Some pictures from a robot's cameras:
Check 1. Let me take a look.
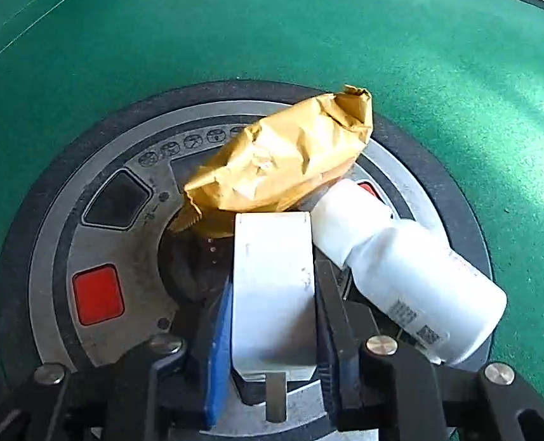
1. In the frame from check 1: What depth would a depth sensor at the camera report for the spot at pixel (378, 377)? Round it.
Around 7 cm.
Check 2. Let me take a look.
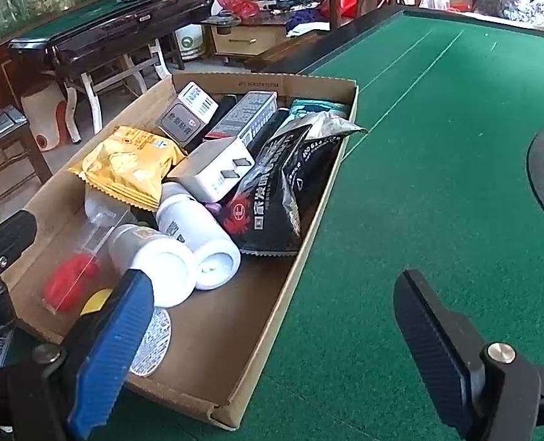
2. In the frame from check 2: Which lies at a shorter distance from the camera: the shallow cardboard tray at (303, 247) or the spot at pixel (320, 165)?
The shallow cardboard tray at (303, 247).
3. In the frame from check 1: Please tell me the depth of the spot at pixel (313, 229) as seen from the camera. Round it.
Around 14 cm.
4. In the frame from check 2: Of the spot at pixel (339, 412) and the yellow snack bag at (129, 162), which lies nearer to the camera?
The spot at pixel (339, 412).
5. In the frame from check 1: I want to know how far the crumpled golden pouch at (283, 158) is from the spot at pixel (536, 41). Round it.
Around 33 cm.
